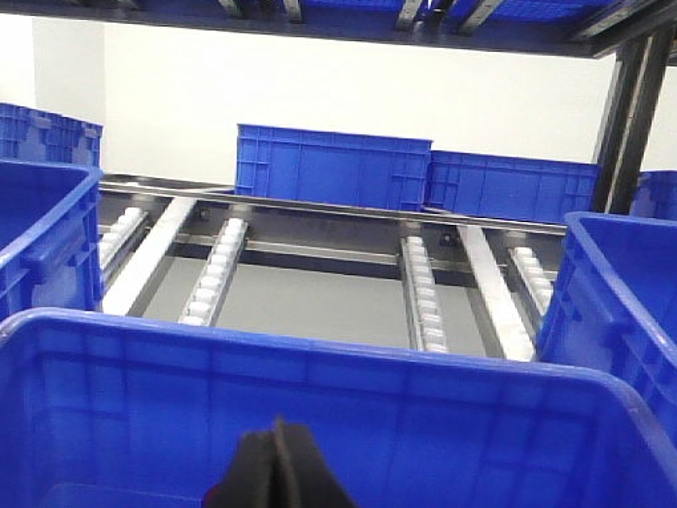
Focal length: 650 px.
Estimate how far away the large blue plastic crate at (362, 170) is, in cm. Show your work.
Real size: about 39.6 cm
Edge pixels: (237, 159), (424, 176)
Size in the image = sqrt((424 - 237)^2 + (176 - 159)^2) = 188 px
Distance from the camera = focal length * real size / size in the image = 650 * 39.6 / 188 = 136.9 cm
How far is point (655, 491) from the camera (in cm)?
36.6
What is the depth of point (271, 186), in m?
1.408
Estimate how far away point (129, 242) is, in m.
1.023
